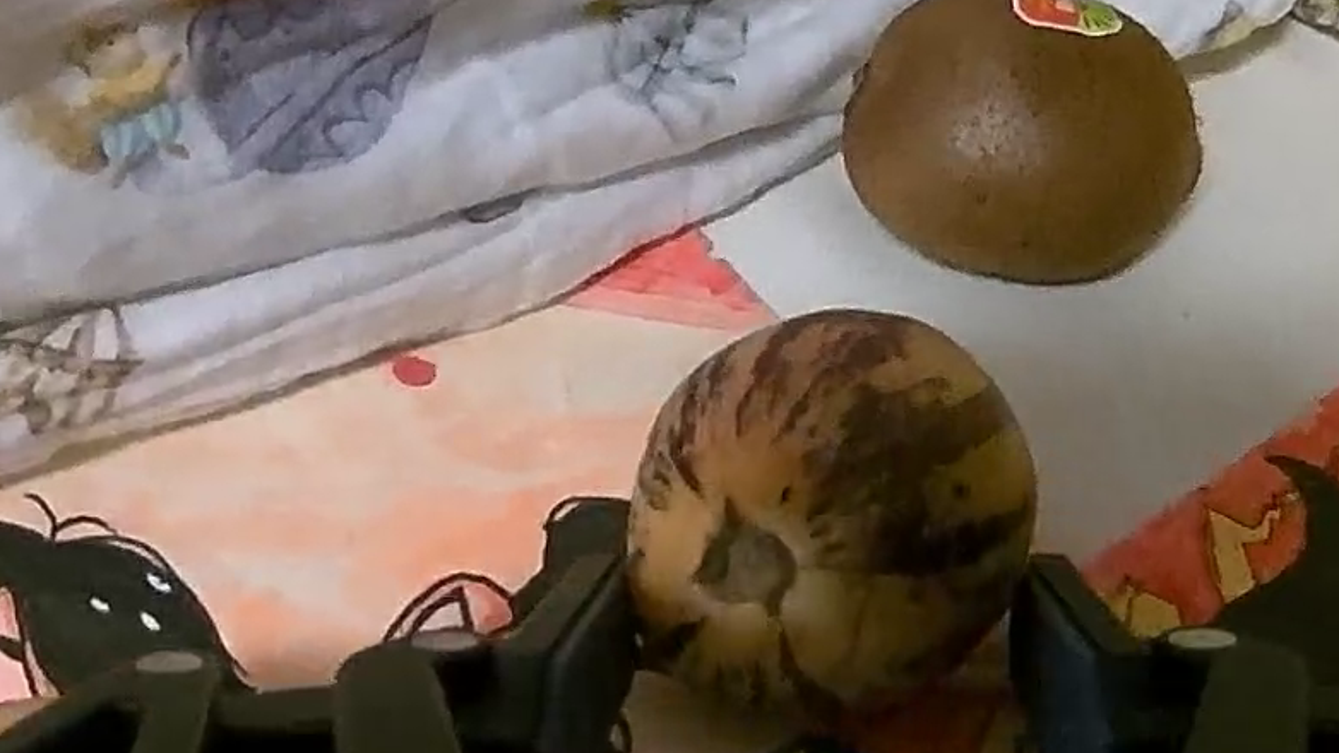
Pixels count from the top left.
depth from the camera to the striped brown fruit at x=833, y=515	0.130 m
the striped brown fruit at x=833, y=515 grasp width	0.045 m
